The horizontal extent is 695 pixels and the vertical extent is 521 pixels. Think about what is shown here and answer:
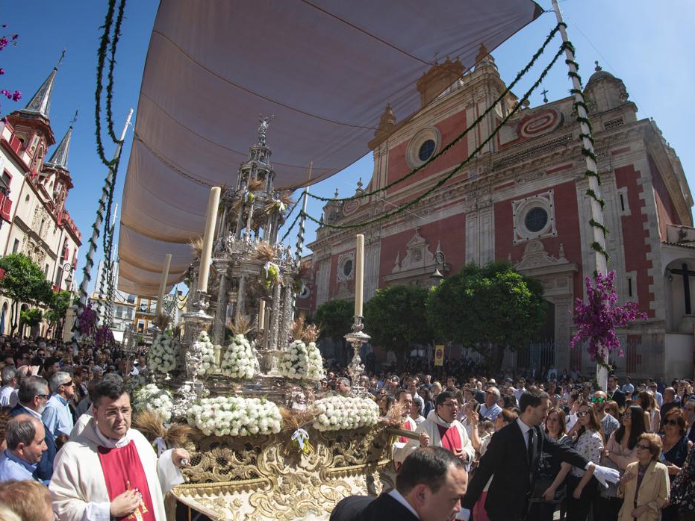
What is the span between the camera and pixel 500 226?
91.8 ft

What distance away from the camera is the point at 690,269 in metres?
23.0

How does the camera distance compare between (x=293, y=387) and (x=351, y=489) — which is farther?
(x=293, y=387)

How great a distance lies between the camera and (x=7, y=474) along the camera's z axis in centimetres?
316

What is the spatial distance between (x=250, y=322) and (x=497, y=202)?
2329cm

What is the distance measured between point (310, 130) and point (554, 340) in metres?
20.7

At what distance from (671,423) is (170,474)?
5581mm

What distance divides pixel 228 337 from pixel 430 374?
765 inches

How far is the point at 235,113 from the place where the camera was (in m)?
7.54

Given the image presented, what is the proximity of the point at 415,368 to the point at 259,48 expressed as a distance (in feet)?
80.6

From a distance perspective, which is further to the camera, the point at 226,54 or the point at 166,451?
the point at 226,54

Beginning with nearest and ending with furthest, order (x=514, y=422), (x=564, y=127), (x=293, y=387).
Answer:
(x=514, y=422) → (x=293, y=387) → (x=564, y=127)

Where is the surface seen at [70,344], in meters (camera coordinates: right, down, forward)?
(-10.25, 3.12, 18.11)

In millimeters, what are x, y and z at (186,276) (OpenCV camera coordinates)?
(-3324, 332, 9993)

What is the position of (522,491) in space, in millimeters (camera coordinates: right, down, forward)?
(1536, 2028, 4108)

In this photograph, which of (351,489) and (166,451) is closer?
(166,451)

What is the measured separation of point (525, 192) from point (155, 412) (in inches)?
1029

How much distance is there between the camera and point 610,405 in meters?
7.43

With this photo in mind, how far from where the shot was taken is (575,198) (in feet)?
81.1

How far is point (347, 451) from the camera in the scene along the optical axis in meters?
4.98

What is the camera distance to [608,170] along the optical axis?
23.8m

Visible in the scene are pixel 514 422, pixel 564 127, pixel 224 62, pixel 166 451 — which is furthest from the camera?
pixel 564 127

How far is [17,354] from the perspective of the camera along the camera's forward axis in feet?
41.6
